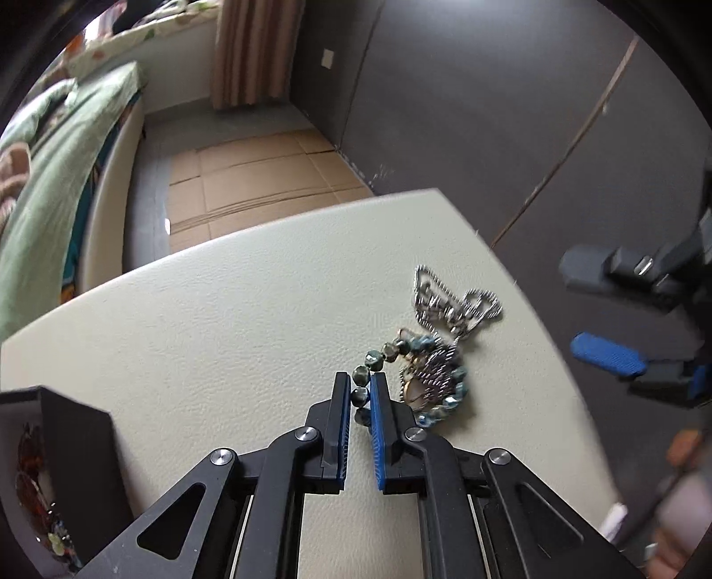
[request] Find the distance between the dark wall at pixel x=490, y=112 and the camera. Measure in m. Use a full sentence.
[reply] The distance from the camera to the dark wall at pixel x=490, y=112 is 0.422 m.
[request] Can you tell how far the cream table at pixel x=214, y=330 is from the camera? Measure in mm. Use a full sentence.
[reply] In this image, the depth of the cream table at pixel x=214, y=330 is roughly 134 mm.
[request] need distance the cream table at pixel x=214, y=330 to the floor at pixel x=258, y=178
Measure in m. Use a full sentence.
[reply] The Euclidean distance from the cream table at pixel x=214, y=330 to the floor at pixel x=258, y=178 measures 0.874 m.
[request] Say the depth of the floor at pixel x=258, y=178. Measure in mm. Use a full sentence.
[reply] The floor at pixel x=258, y=178 has a depth from the camera of 826 mm.
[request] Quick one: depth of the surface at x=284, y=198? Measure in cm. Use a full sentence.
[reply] From the viewpoint of this photo, the surface at x=284, y=198 is 80.2 cm away.
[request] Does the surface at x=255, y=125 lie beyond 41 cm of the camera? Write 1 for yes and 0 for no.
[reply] 1
